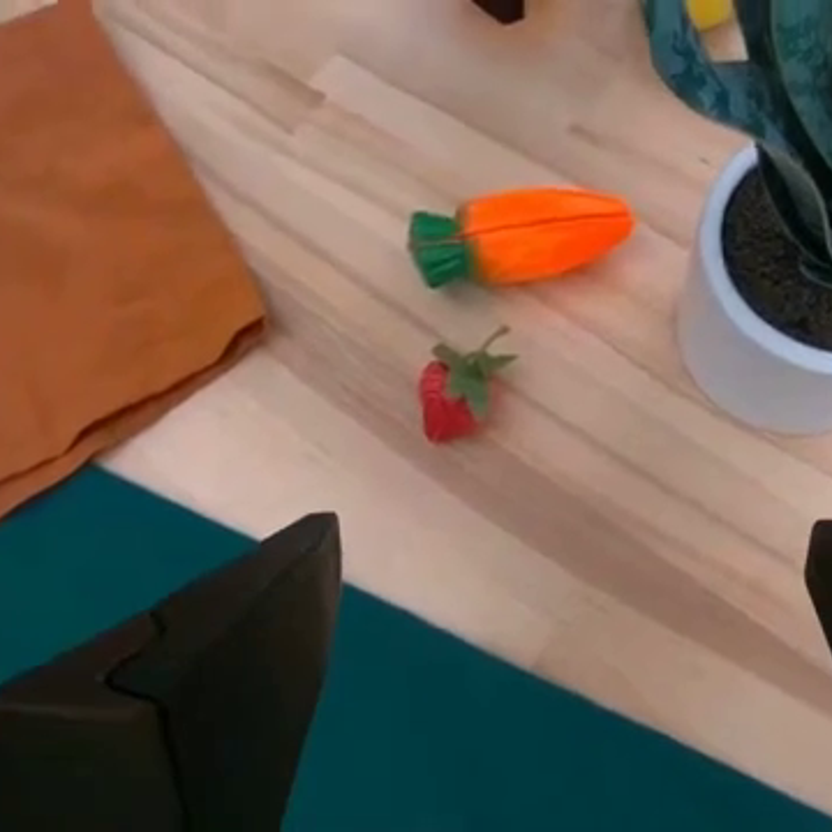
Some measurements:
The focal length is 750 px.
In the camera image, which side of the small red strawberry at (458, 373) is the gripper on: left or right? right
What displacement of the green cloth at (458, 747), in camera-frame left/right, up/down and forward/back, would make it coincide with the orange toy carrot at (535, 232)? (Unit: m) 0.030 to the right, 0.198 up, 0.023 forward
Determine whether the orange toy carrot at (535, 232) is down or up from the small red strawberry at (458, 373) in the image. up
